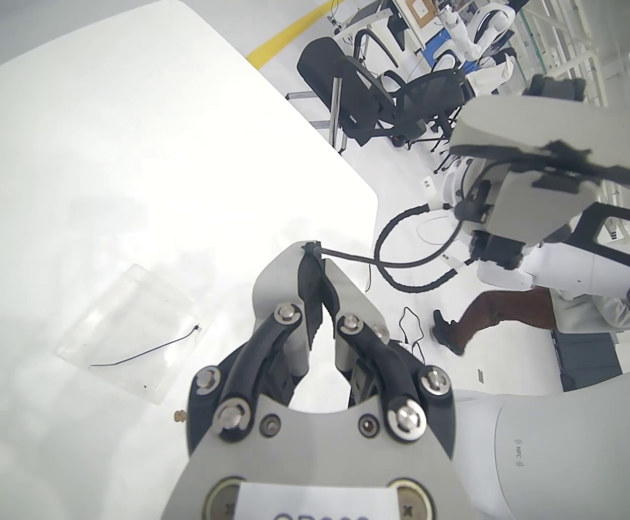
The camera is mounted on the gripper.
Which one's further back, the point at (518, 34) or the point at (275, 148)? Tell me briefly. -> The point at (518, 34) is more distant.
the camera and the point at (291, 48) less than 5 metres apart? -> Yep
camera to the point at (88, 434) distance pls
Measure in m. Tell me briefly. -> Its depth is about 0.18 metres.
